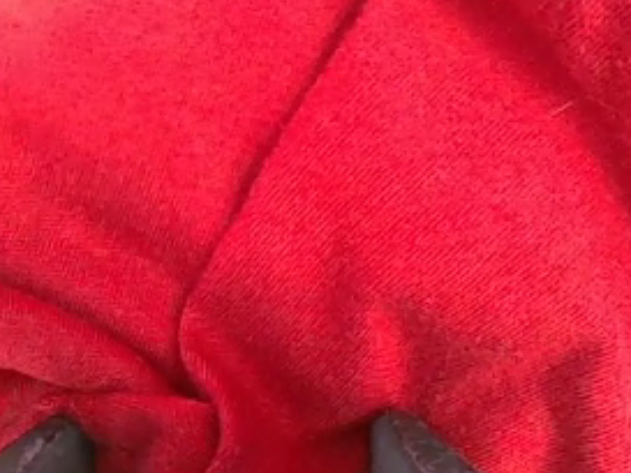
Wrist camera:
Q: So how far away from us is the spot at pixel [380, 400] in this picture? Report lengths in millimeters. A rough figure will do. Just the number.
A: 131
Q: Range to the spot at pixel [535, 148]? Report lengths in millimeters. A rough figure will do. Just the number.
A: 123
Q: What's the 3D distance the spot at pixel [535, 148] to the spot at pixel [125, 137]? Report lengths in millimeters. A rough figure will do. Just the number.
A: 55
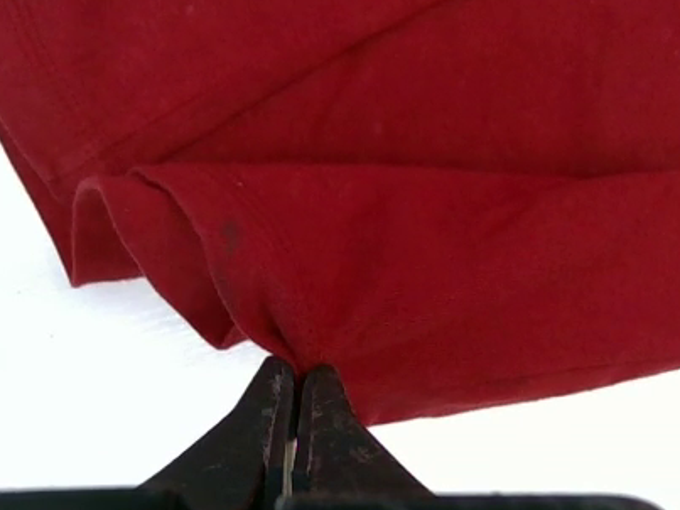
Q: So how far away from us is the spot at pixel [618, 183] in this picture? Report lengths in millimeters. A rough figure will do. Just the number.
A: 227
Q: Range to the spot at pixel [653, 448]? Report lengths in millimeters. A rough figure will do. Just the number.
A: 264
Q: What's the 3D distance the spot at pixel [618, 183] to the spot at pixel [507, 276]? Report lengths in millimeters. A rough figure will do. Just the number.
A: 58
